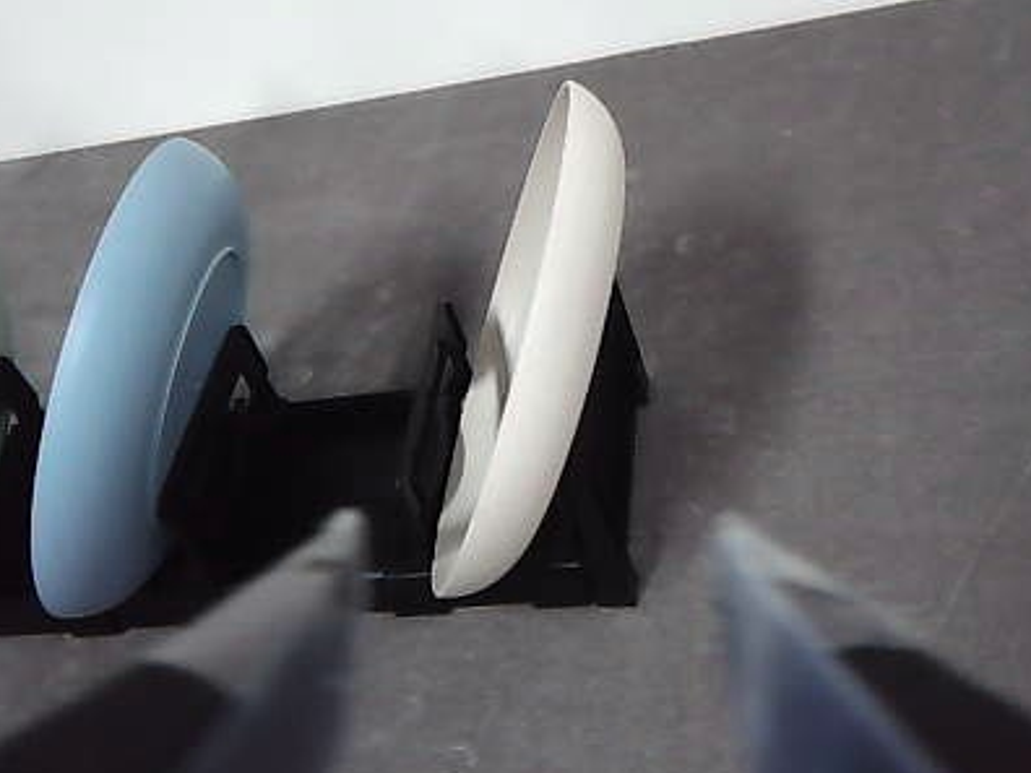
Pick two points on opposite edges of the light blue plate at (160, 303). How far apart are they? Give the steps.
Actual size ≈ 18.3 cm
Edge pixels: (59, 616), (208, 155)
Size in pixels = √((208 − 59)² + (616 − 155)²) = 484 px
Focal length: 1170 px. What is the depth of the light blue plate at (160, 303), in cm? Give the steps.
Distance = focal length × actual size / size in pixels = 1170 × 18.3 / 484 = 44.2 cm
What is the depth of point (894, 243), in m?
0.566
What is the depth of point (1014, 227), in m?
0.552
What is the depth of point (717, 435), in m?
0.514
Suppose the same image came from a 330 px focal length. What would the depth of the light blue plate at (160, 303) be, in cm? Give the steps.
Distance = focal length × actual size / size in pixels = 330 × 18.3 / 484 = 12.5 cm
